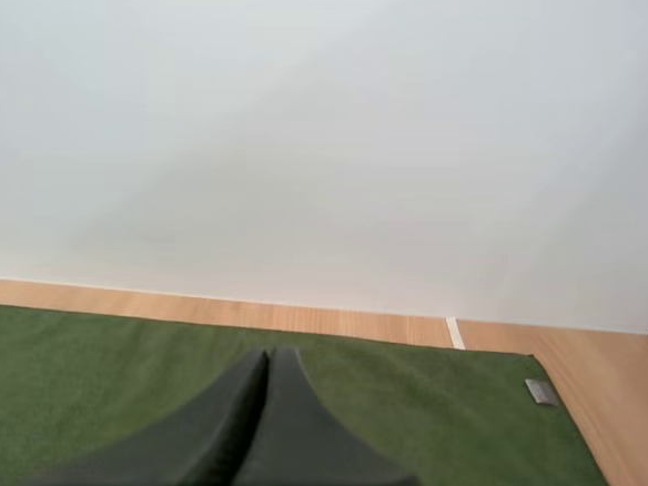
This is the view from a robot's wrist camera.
lens-to-small grey tag distance: 459 millimetres.
viewer distance to the towel at (441, 422): 415 millimetres.
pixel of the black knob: No black knob in view.
viewer distance to the surface at (100, 54): 436 millimetres.
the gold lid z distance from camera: No gold lid in view.
